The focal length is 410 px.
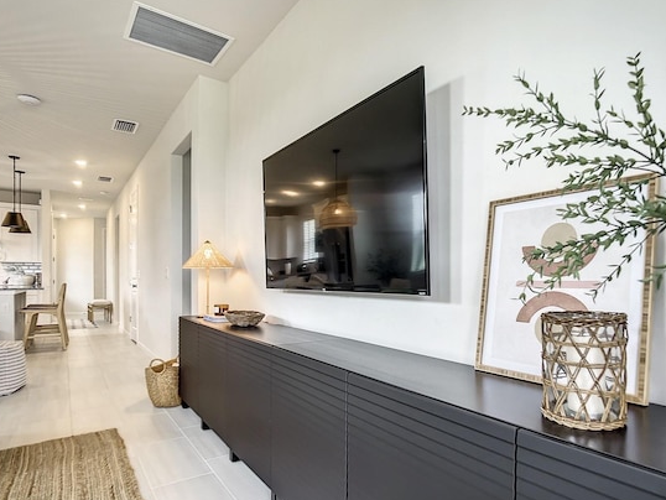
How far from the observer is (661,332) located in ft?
3.10

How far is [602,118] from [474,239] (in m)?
0.53

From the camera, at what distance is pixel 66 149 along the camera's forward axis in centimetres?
578

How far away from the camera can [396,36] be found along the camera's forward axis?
1.88 m

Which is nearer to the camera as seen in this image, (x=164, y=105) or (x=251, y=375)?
(x=251, y=375)

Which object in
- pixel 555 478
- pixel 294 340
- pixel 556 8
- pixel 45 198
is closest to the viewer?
pixel 555 478

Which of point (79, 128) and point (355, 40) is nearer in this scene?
point (355, 40)

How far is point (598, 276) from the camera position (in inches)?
41.2

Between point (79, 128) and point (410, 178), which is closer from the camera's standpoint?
point (410, 178)

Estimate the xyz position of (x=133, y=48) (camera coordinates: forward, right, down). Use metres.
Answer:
(3.33, -1.53, -1.54)

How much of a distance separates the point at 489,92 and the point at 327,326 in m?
1.41

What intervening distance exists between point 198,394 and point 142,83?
9.28ft

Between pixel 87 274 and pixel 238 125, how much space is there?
33.2 feet

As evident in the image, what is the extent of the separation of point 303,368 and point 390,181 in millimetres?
808

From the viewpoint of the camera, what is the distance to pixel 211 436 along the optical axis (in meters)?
2.73

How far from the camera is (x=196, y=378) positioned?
2.92 metres

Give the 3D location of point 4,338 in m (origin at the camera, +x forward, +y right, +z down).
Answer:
(5.37, -4.11, 1.12)

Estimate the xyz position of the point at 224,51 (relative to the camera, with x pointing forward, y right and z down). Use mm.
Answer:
(3352, -840, -1550)

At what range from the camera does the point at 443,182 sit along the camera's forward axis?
1.58 m

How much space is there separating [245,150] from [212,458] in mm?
2289

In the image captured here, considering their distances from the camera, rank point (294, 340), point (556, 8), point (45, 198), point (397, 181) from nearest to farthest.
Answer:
point (556, 8) → point (397, 181) → point (294, 340) → point (45, 198)

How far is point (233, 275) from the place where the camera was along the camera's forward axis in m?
3.64

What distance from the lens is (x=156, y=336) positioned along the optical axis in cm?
517
